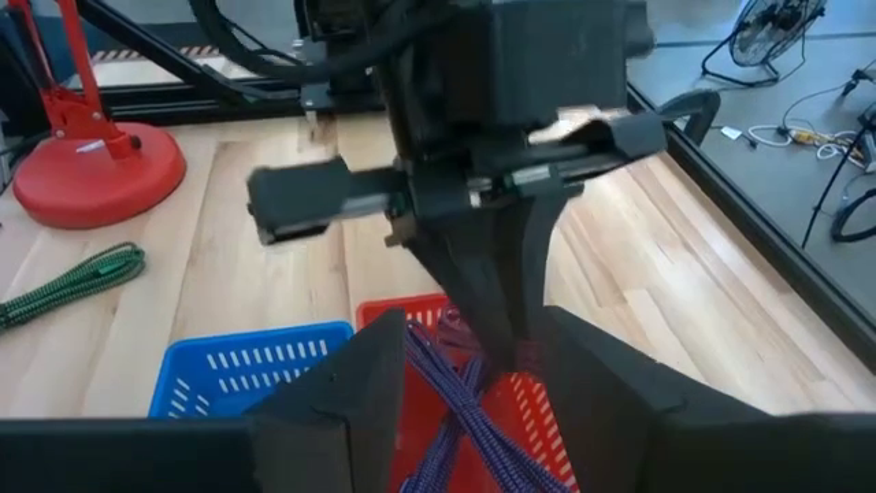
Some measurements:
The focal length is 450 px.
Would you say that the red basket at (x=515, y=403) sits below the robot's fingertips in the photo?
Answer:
Yes.
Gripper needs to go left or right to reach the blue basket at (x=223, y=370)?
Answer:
Left.
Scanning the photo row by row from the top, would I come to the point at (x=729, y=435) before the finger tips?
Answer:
No.
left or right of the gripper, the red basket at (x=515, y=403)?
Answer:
Right.
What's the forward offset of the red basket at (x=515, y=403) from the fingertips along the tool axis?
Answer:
15.2 centimeters.
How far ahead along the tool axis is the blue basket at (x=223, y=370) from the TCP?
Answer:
14.6 centimeters.
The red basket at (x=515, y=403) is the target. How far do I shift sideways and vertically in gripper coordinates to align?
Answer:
Right 4.5 centimeters, down 14.9 centimeters.
